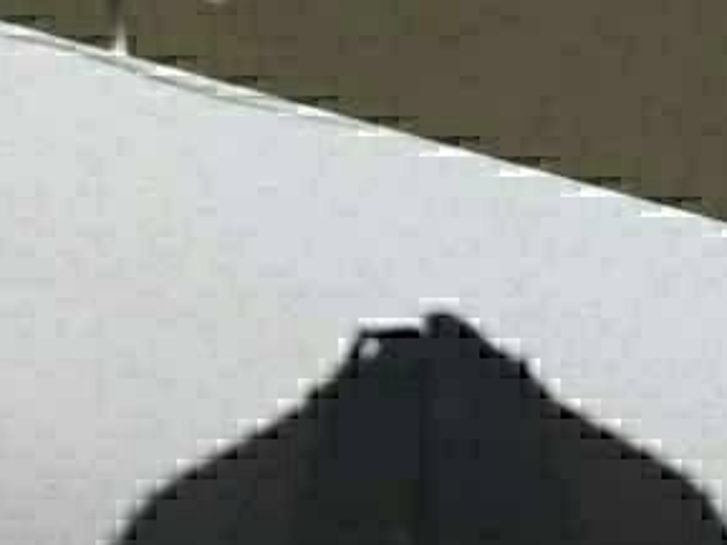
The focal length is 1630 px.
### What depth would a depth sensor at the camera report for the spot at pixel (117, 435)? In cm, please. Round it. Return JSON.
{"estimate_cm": 67}

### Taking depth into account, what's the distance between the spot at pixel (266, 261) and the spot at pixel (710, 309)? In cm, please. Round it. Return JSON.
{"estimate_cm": 20}

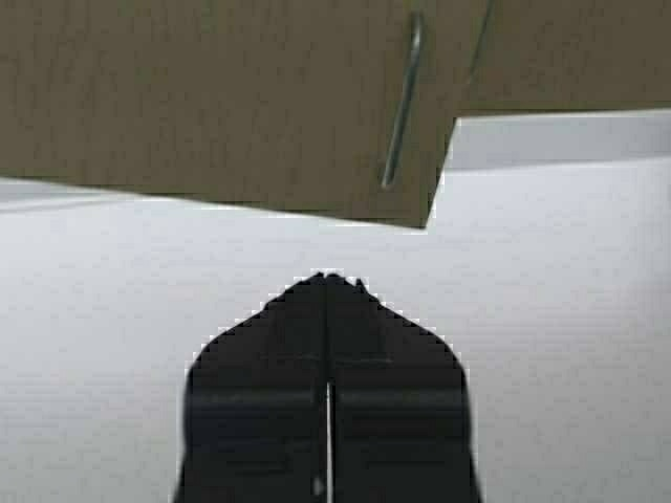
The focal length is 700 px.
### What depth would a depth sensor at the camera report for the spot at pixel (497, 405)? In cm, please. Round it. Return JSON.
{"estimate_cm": 73}

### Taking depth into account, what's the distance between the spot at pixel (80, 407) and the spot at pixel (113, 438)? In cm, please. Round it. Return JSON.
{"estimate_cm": 5}

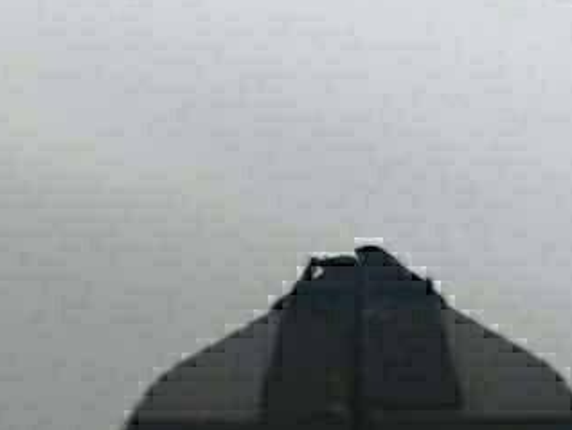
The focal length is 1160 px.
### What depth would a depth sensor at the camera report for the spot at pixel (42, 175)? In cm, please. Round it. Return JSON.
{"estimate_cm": 76}

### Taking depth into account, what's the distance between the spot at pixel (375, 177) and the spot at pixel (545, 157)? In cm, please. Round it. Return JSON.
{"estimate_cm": 12}

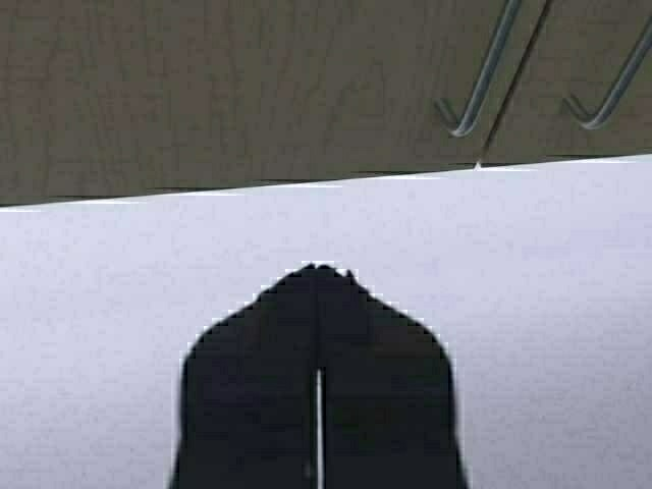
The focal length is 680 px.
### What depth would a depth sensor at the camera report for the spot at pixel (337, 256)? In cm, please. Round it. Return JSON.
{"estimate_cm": 71}

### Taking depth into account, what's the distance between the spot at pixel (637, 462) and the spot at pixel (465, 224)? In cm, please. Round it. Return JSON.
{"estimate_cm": 30}

